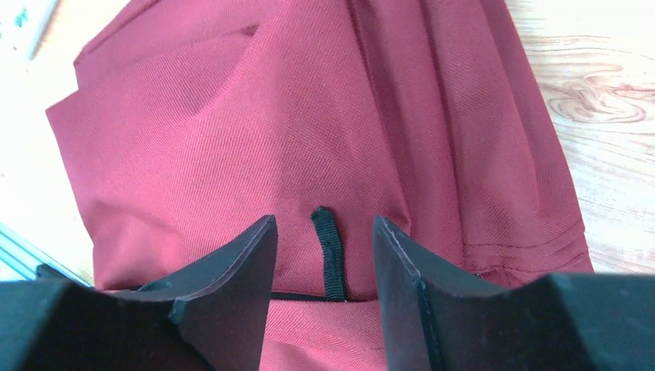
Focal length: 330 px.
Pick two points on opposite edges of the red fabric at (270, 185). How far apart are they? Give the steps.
Physical size ≈ 29.8 cm
Edge pixels: (72, 185), (572, 185)
Apparent size = 572 − 72 = 500 px
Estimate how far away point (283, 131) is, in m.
0.149
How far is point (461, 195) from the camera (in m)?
0.170
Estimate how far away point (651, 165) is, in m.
0.184
